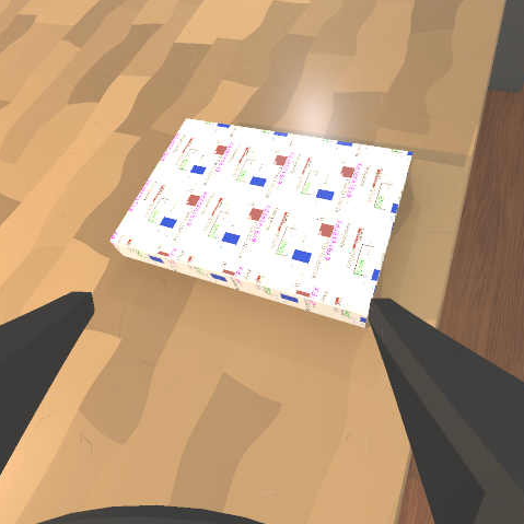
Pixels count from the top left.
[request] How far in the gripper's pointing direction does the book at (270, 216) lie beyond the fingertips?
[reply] about 18.6 cm
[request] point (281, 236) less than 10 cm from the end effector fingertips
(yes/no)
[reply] no
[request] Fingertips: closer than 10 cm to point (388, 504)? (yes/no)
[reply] no
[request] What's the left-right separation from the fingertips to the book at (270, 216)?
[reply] right 1.5 cm
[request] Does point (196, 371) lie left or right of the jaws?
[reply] left
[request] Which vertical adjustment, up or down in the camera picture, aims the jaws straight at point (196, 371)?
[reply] down
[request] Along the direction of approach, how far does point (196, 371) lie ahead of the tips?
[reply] about 11.5 cm
